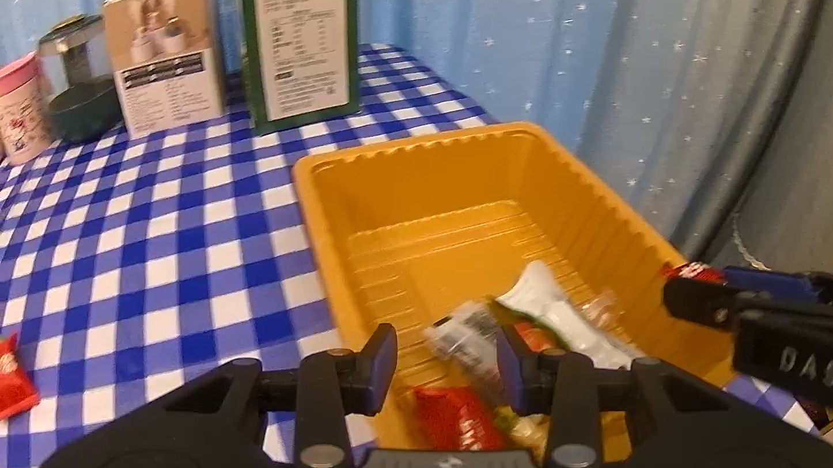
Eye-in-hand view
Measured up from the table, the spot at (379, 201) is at 25 millimeters.
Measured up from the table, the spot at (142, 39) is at 119 millimeters.
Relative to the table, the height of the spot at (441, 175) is 35 millimeters.
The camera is 235 millimeters above the table.
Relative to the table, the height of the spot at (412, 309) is 0 millimeters.
